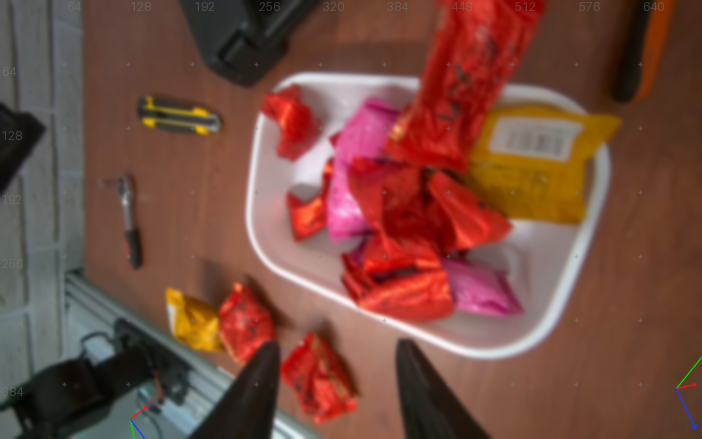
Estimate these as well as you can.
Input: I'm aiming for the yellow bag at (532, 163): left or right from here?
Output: Right.
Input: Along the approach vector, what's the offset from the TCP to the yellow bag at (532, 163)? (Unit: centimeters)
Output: 6.9 centimetres.
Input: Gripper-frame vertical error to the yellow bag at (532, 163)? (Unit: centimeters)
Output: 5.2 centimetres up.
